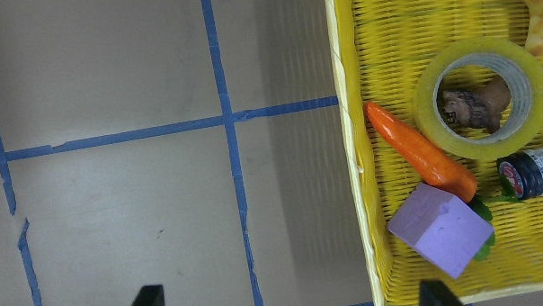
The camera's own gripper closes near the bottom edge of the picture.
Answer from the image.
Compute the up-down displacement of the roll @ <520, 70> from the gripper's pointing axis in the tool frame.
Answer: 9.8 cm up.
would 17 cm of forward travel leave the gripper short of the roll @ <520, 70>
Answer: Yep.
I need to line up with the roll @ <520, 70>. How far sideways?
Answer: 21.7 cm right.
